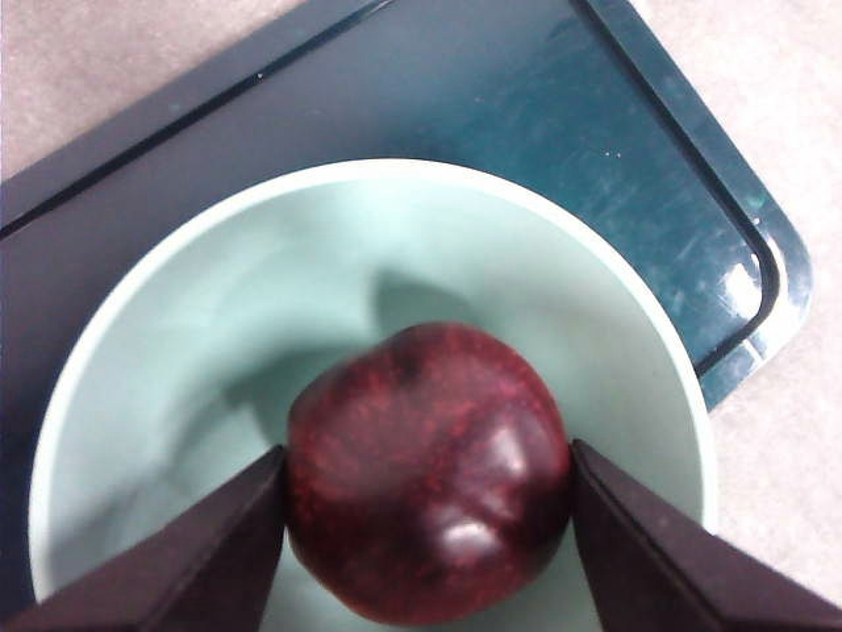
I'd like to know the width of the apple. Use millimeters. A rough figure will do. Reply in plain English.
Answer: The breadth of the apple is about 54 millimeters.
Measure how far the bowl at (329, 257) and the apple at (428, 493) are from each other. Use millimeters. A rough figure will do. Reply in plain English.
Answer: Going straight from the bowl at (329, 257) to the apple at (428, 493) covers 70 millimeters.
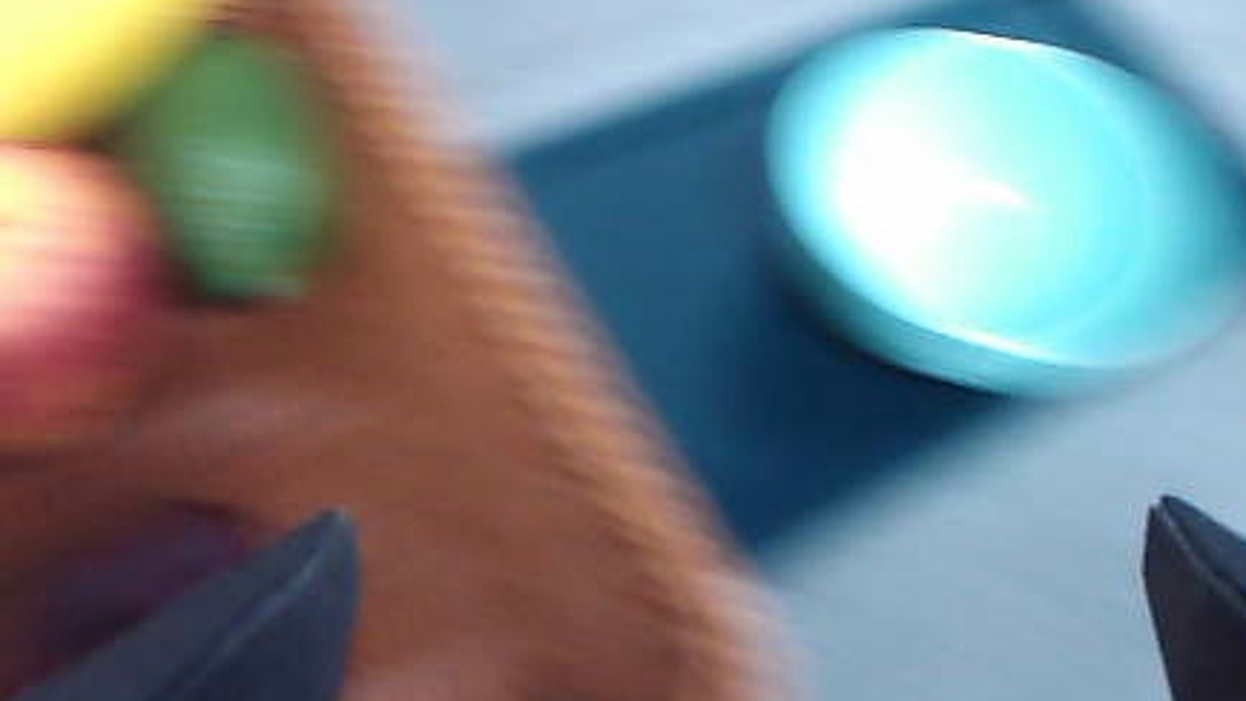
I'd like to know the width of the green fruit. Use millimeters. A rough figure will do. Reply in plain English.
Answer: The breadth of the green fruit is about 46 millimeters.
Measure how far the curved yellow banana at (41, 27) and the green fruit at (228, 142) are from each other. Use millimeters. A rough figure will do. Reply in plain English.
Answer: Going straight from the curved yellow banana at (41, 27) to the green fruit at (228, 142) covers 51 millimeters.
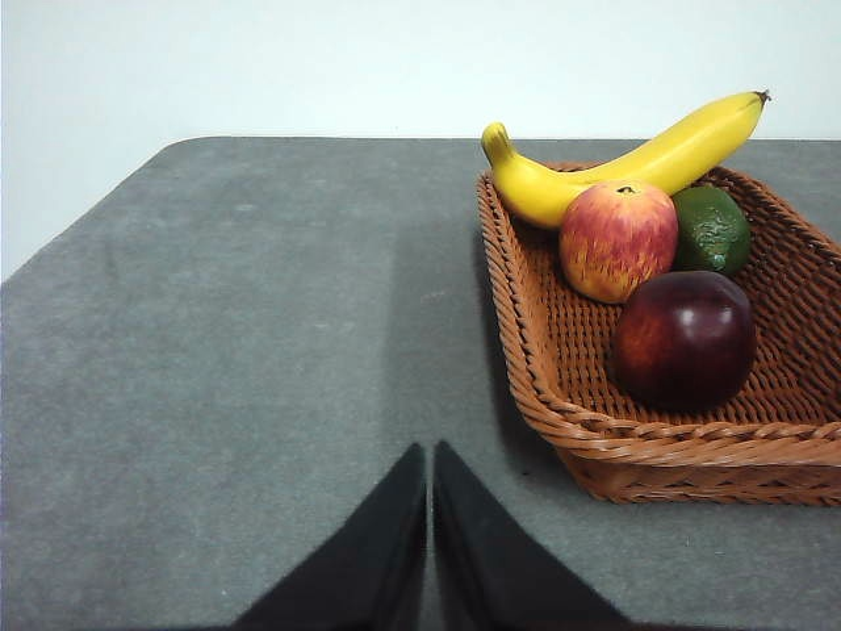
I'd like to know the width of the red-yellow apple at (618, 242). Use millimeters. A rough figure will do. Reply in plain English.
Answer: The breadth of the red-yellow apple at (618, 242) is about 67 millimeters.
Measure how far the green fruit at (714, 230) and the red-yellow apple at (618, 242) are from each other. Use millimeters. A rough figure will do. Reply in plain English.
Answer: Going straight from the green fruit at (714, 230) to the red-yellow apple at (618, 242) covers 70 millimeters.
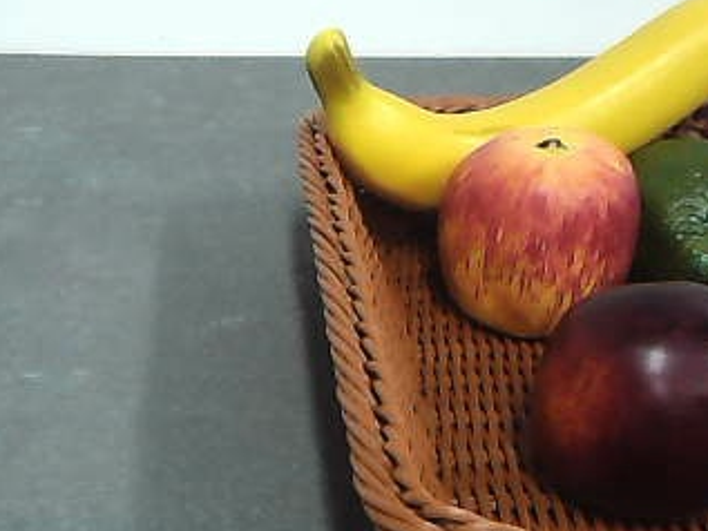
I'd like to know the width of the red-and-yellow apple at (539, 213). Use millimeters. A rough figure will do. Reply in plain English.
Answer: The breadth of the red-and-yellow apple at (539, 213) is about 67 millimeters.
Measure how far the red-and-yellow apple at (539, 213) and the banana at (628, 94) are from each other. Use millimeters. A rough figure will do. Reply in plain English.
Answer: Going straight from the red-and-yellow apple at (539, 213) to the banana at (628, 94) covers 93 millimeters.
